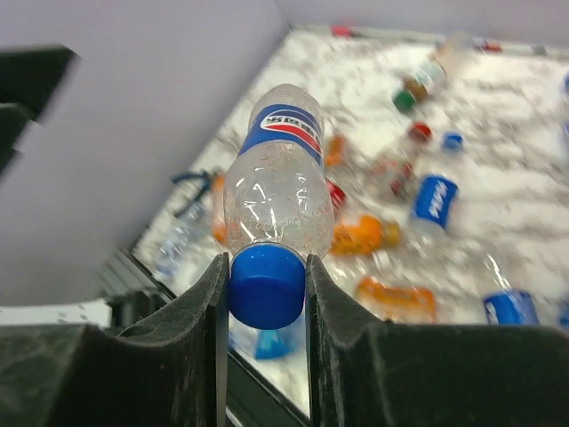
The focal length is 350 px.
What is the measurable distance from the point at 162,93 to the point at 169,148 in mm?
130

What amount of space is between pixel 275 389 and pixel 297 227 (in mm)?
466

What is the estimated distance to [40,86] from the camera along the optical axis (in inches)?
10.30

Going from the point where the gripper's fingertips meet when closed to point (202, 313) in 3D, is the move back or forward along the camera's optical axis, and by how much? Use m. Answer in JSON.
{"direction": "back", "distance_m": 0.064}

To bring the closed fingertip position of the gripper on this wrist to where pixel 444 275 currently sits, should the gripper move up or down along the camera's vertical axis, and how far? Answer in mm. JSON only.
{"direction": "down", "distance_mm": 66}

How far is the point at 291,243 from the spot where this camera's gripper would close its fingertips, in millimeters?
11

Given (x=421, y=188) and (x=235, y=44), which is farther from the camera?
(x=235, y=44)

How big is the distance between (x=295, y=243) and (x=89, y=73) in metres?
0.69

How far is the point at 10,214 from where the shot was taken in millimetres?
654

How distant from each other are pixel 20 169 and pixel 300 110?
649 millimetres

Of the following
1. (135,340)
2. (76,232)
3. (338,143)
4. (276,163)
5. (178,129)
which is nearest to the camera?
(135,340)

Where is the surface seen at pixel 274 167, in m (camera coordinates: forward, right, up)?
(0.169, -0.006, 0.023)

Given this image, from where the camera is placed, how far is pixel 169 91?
793mm

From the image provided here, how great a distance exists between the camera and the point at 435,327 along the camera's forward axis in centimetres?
3.4

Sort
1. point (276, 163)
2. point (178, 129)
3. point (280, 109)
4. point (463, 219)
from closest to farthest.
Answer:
point (276, 163)
point (280, 109)
point (463, 219)
point (178, 129)

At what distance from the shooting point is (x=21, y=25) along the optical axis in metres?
0.56

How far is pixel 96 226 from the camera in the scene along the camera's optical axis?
2.599 ft

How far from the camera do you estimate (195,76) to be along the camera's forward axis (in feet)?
2.71

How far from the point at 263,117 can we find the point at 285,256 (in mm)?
117

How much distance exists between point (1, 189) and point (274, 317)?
2.371 feet

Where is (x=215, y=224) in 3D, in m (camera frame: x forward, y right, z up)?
(0.641, -0.132, -0.016)

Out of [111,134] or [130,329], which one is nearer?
[130,329]

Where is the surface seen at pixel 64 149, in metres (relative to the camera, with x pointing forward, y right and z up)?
(0.678, -0.439, 0.132)

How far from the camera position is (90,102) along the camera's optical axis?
2.228 feet

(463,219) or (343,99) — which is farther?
(343,99)

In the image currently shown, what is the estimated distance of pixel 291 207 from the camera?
15.7 cm

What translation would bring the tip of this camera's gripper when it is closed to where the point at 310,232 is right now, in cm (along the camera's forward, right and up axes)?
(0.9, 1.6, 1.2)
